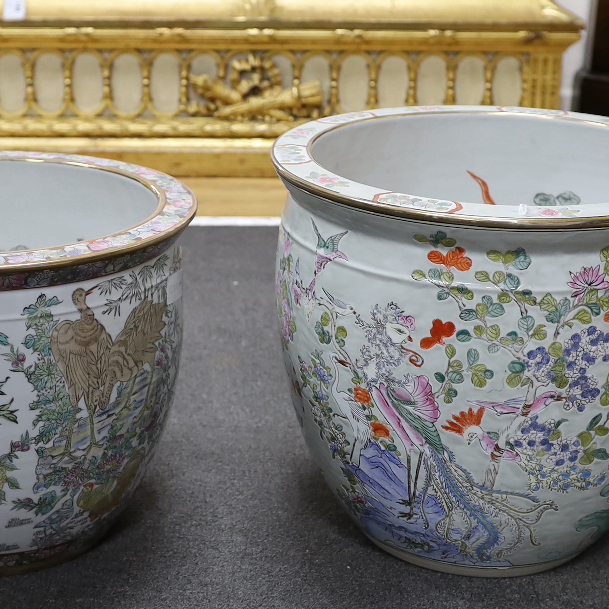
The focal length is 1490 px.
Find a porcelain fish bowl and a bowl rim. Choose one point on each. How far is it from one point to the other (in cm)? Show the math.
Porcelain fish bowl: at (492, 322), depth: about 141.6 cm
Bowl rim: at (503, 217), depth: about 137.1 cm
Difference in the image plane: about 9.6 cm
Depth difference = 141.6 - 137.1 = 4.5 cm
Total distance = sqrt(difference in the image plane^2 + depth difference^2) = sqrt(9.6^2 + 4.5^2) = 10.6 cm
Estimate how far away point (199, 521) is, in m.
1.736
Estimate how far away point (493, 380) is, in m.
1.436
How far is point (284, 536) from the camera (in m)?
1.706
